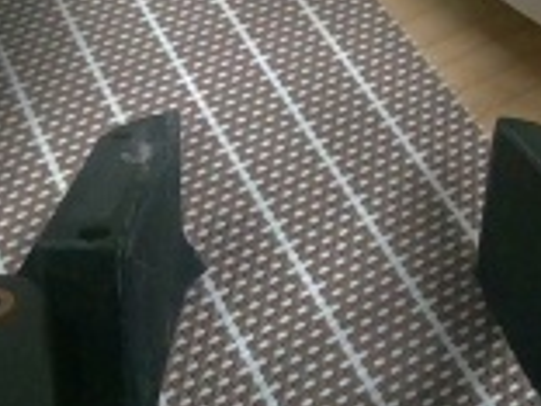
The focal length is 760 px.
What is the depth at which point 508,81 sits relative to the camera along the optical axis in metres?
0.13

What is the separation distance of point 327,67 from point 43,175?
0.163 ft

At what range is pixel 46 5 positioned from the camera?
13.2 centimetres

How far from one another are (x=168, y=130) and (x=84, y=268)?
2.9 centimetres

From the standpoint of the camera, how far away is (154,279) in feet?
0.26

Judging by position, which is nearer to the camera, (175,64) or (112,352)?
(112,352)

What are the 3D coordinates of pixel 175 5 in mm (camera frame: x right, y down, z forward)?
(-17, -35, 132)

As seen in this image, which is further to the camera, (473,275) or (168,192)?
(473,275)

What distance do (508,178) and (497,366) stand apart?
3.0 centimetres

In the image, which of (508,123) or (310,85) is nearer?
(508,123)

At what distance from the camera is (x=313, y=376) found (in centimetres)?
10.3

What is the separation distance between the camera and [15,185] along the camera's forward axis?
11.5cm

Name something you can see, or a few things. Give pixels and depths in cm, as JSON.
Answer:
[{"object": "striped mat", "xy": [296, 189], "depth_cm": 11.6}]

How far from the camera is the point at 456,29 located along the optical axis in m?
0.13

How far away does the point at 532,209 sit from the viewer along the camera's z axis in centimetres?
8.2

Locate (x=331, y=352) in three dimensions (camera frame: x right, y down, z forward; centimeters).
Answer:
(0.8, 2.0, 10.5)

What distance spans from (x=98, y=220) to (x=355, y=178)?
55mm

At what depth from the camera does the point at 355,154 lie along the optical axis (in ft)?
0.39
